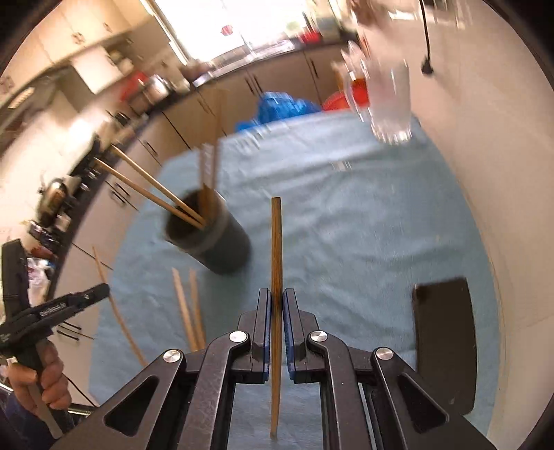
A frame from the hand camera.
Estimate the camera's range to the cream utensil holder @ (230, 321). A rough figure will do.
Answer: not visible
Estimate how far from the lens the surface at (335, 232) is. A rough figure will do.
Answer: around 0.27 metres
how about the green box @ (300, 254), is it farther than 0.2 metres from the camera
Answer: not found
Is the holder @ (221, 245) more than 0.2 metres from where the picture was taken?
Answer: yes
